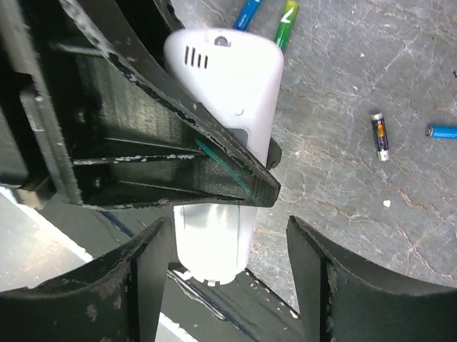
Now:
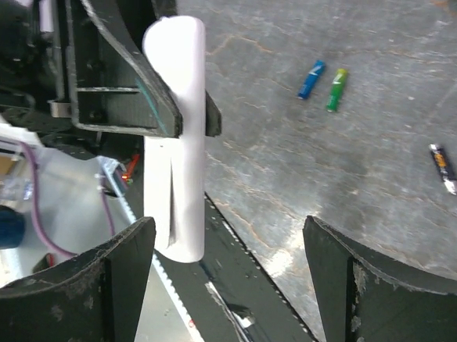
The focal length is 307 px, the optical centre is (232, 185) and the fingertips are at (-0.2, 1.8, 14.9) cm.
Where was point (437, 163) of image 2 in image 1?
[378, 133]
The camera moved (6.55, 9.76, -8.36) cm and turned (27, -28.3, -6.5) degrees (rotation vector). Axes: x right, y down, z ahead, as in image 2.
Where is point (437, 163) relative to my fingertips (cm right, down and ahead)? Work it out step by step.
In image 1: (378, 133)
Lens distortion: small
Without the rotation = (378, 133) rotated by (-27, 28.3, 6.5) degrees = (672, 338)
Parallax in x = 672 - 437 = 235 px
Pixels from centre = 672 - 232 = 440 px
Depth = (focal length * move right - pixels from centre * move ahead) / parallax = (307 * 6.55 - 440 * (-8.36)) / 235 = (2010.85 - (-3678.4)) / 235 = 5689.25 / 235 = 24.2 cm
Right of the camera: about 16.4 cm
Down from the camera: about -1.8 cm
Offset = (right, down, depth) - fingertips = (16.4, -1.8, 24.2) - (-0.2, 1.8, 14.9) = (16.6, -3.6, 9.3) cm
Would the fingertips close on that exact spot? no
